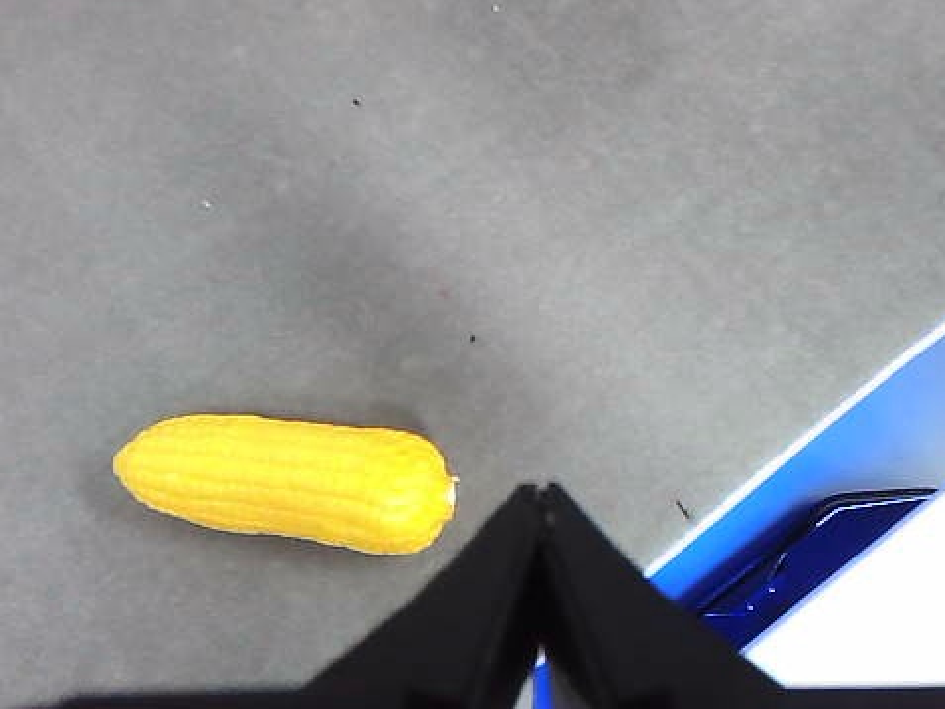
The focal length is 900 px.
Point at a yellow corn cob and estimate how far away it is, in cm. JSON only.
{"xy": [282, 482], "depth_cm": 33.4}
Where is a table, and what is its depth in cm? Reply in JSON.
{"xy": [387, 153], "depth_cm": 42.8}
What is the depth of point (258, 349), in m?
0.40
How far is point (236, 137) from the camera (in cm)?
43.3
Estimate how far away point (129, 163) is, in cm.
43.0
